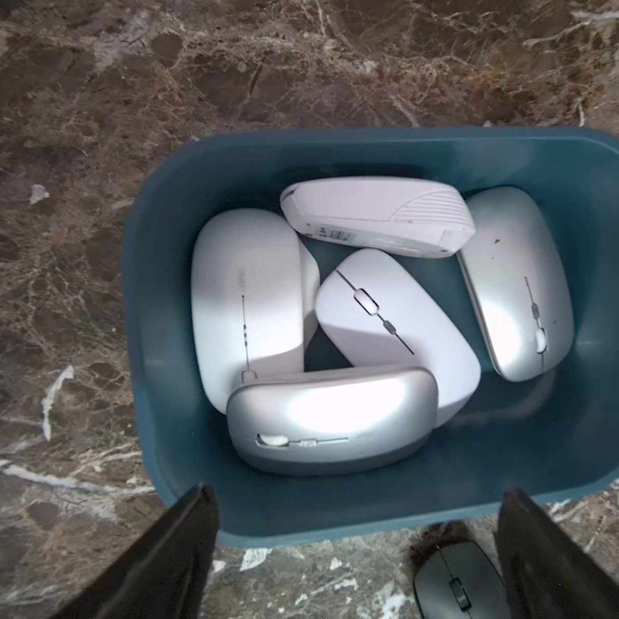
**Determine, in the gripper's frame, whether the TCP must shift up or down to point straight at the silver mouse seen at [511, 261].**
For pointing at the silver mouse seen at [511, 261], the required vertical shift in the gripper's frame is up.

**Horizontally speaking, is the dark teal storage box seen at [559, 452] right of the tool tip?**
yep

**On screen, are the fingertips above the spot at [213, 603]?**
Yep.

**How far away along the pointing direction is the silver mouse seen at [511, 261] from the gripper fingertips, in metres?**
About 0.126 metres along the axis.

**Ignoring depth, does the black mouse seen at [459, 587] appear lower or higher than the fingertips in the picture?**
In the picture, the black mouse seen at [459, 587] appears lower than the fingertips.

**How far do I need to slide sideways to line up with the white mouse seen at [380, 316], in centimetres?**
1.5 centimetres right, more or less.

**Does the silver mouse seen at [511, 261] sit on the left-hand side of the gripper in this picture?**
nope

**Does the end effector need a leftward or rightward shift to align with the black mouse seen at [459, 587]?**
Hmm, right.

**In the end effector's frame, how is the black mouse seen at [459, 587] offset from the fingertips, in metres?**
Measured from the fingertips in the tool frame, the black mouse seen at [459, 587] lies 0.066 metres right, 0.152 metres down and 0.055 metres forward.

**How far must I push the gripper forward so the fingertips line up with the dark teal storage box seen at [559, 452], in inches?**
The dark teal storage box seen at [559, 452] is 2.9 inches ahead.

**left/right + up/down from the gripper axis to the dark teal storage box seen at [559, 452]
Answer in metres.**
To center the dark teal storage box seen at [559, 452] on the tool axis, the gripper moves 0.113 metres right and 0.064 metres down.

